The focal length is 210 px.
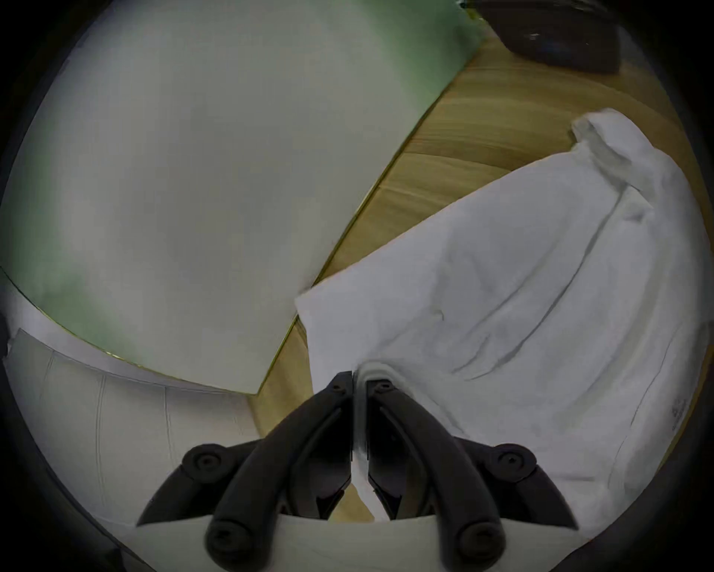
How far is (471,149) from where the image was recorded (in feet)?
0.736

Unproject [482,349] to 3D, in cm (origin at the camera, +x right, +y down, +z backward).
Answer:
(10.5, 5.2, -15.2)

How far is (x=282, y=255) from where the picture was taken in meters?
0.301

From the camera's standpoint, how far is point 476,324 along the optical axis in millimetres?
162

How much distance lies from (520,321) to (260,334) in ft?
1.209

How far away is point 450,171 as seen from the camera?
240 mm

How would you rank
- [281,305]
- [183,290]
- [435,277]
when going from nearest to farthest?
1. [435,277]
2. [183,290]
3. [281,305]

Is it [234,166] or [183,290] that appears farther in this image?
[183,290]

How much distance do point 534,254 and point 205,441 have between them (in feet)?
1.853

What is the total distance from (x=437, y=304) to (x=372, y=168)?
9.47 inches

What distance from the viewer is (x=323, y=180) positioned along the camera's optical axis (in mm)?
280

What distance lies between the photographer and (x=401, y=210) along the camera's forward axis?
0.277m

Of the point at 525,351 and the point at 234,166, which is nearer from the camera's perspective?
the point at 525,351

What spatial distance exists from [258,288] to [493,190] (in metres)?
0.343

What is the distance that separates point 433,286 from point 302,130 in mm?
263

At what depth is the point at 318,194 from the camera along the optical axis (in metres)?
0.286

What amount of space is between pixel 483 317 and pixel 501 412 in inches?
3.21

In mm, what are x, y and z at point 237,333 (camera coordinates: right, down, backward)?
(-203, 79, -316)

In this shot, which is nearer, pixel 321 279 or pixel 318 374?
pixel 318 374

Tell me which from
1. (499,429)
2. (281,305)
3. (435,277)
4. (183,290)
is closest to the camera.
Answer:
(499,429)

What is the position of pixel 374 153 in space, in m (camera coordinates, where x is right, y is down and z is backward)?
(0.027, -0.211, -0.293)

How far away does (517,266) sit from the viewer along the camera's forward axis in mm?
151

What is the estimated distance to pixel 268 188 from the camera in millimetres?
250
